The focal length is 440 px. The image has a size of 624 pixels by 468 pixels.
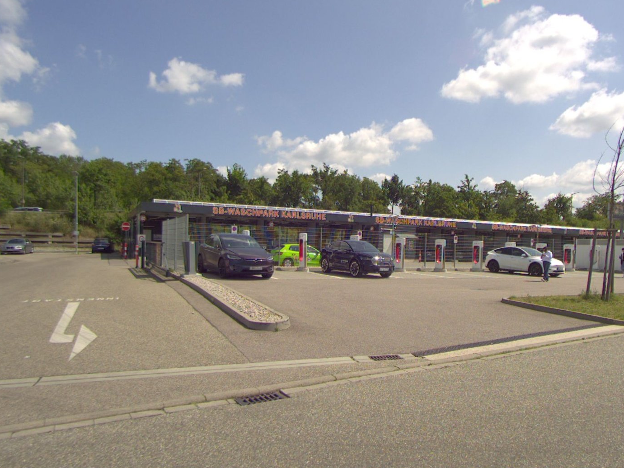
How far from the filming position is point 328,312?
9.52 meters

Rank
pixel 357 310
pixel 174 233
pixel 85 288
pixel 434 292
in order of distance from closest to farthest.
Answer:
1. pixel 357 310
2. pixel 85 288
3. pixel 434 292
4. pixel 174 233

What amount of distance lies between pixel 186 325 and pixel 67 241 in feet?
159

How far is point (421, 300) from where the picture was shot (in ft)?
38.0

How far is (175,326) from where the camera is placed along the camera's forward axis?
780 cm

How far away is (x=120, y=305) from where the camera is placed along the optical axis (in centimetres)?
965

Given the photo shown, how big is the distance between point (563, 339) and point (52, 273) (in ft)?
54.2

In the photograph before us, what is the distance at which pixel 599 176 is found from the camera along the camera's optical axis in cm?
1245

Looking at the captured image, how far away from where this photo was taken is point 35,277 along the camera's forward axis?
1483 cm

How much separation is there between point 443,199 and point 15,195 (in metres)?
68.1

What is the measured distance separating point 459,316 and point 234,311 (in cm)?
484

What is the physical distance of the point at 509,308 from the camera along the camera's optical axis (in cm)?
1100

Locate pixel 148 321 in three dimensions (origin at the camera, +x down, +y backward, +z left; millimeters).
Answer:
(1512, -8064, 2928)

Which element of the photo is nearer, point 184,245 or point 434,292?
point 434,292

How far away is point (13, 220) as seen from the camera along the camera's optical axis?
4868 cm

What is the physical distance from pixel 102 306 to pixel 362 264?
38.3 ft

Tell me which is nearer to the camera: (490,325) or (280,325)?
(280,325)

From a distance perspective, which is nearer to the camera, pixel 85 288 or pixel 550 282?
pixel 85 288

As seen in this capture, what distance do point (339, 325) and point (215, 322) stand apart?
2.34 meters

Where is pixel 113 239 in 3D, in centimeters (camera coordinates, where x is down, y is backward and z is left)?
(67, -5211, 2277)

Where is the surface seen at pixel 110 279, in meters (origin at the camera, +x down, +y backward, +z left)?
(1.40, -14.25, 6.34)

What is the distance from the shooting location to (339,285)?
14.2 meters

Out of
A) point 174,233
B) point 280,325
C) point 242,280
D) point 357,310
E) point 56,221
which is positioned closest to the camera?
point 280,325
